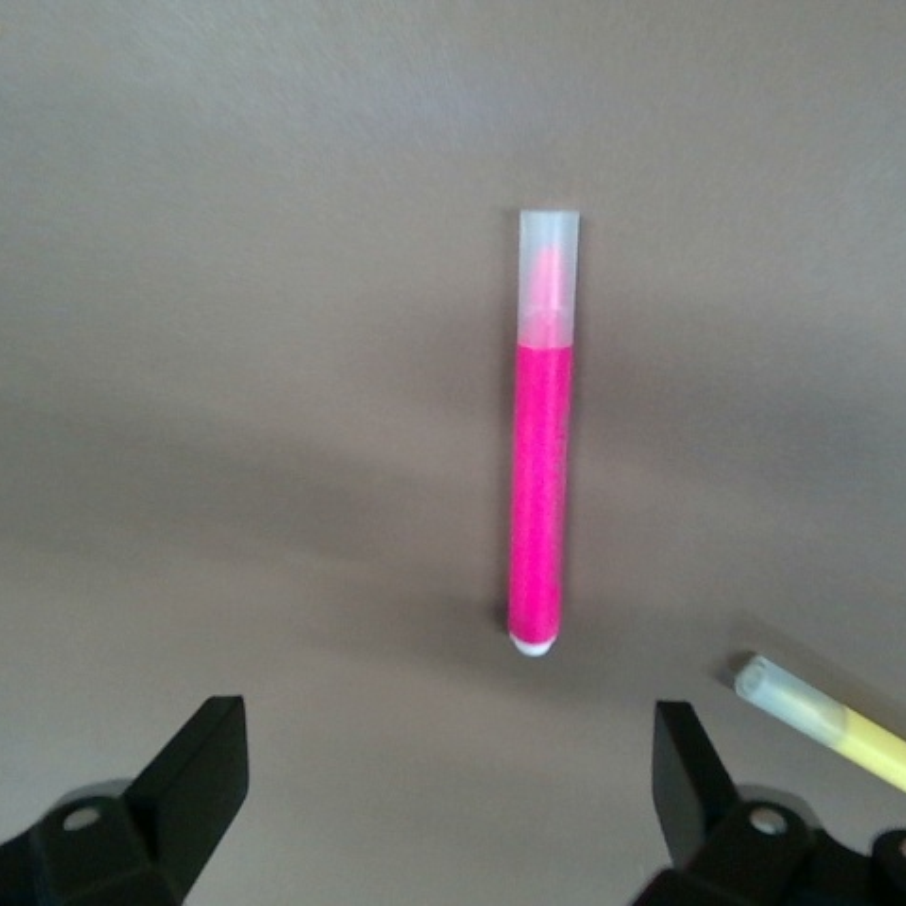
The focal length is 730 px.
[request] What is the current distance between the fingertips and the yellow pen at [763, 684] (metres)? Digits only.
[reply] 0.120
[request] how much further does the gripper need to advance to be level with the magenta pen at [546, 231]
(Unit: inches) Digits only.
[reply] 1.4
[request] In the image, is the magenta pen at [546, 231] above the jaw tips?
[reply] Yes
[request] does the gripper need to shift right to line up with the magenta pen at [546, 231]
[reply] Yes
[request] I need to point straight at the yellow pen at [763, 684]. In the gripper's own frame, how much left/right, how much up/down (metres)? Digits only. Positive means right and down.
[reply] [0.095, 0.023]
